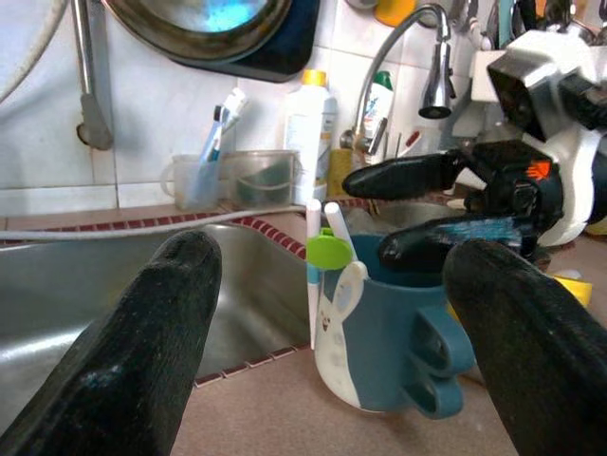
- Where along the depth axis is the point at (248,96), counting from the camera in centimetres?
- ~64.3 cm
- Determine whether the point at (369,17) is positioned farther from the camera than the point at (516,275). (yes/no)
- yes
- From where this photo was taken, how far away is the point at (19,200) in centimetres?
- ~49.5 cm
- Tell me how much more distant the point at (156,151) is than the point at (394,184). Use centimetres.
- ~32.8 cm
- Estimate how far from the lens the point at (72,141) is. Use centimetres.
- ~51.1 cm
